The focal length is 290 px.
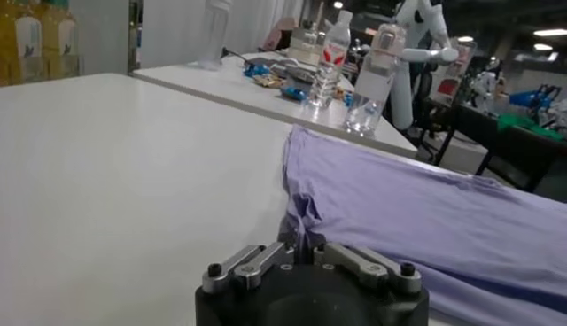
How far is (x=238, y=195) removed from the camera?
0.898 ft

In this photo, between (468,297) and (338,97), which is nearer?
(468,297)

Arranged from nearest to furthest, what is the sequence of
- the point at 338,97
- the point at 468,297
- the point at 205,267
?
the point at 205,267 < the point at 468,297 < the point at 338,97

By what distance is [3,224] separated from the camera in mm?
175

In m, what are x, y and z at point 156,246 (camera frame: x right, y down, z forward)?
(-0.084, 0.052, 0.192)

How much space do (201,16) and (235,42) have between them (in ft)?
3.866

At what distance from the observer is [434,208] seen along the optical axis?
0.357 meters

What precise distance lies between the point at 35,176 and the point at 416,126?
4065 mm

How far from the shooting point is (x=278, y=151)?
399 millimetres

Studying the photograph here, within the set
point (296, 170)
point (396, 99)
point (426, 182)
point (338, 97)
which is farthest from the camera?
point (396, 99)

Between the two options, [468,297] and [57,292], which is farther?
[468,297]

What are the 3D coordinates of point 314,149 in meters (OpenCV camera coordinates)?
(0.045, -0.027, 0.435)

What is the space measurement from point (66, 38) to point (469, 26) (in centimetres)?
733.8

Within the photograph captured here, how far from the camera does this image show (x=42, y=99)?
13.60 inches

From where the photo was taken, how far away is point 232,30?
350.9 centimetres

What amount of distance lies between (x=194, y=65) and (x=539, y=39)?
747.4cm

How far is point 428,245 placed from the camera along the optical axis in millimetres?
283

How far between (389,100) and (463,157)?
8.258ft

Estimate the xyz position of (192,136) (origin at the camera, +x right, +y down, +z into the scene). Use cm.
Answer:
(-11.4, -3.9, 36.6)

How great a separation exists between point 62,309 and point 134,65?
1.984 feet

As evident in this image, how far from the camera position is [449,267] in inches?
10.44

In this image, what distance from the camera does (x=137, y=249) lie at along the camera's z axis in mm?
185

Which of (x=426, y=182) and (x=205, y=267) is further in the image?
(x=426, y=182)
